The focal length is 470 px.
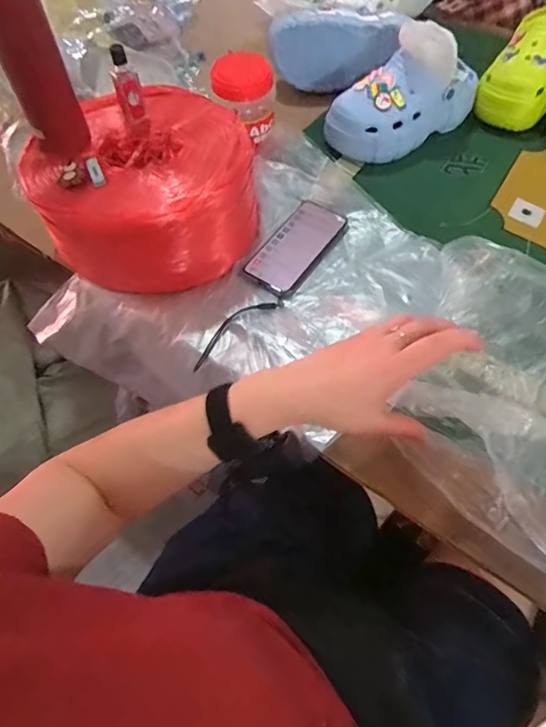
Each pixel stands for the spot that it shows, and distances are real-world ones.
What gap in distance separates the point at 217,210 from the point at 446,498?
405 mm

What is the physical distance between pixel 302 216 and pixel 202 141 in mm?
173

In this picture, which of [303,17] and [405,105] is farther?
[303,17]

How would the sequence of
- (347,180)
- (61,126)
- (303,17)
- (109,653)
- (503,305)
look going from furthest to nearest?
(303,17)
(347,180)
(61,126)
(503,305)
(109,653)

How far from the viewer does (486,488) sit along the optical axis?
1.497ft

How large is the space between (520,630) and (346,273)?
0.450 metres

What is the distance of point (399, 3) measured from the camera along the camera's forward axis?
3.139 ft

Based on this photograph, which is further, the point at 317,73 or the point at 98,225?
the point at 317,73

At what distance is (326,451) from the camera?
50.2 centimetres

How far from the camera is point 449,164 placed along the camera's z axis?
2.448 ft

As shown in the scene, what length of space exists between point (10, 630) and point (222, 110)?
611mm

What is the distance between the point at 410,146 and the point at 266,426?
23.29 inches

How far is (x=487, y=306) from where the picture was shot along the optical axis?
0.538m

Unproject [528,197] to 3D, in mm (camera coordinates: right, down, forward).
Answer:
(380, -246, 701)

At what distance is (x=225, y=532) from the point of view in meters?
0.568

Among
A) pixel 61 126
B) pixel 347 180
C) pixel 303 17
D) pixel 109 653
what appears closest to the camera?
pixel 109 653

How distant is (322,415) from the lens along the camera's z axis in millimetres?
377

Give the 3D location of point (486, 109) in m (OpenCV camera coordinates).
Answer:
(0.352, -0.420, 0.780)

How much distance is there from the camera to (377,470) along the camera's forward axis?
49.0 cm

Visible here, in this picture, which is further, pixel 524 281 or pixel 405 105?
pixel 405 105

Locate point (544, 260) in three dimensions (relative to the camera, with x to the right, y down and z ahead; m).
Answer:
(0.369, -0.141, 0.642)

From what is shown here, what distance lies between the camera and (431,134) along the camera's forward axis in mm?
779

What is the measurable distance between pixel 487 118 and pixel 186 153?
52.8 centimetres
